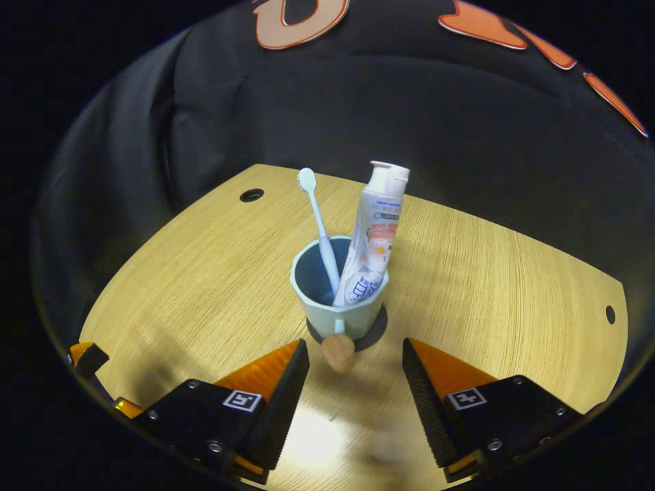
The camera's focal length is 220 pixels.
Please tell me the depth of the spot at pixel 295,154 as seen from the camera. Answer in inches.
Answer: Maybe 19.8 in.
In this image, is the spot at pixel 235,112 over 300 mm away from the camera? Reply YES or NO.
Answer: YES
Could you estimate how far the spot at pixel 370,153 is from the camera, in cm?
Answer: I'd estimate 38.1 cm.
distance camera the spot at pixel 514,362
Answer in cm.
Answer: Roughly 16.1 cm.
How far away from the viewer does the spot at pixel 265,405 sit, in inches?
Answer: Depth: 2.6 in.
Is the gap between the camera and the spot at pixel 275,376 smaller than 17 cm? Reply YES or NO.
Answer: YES
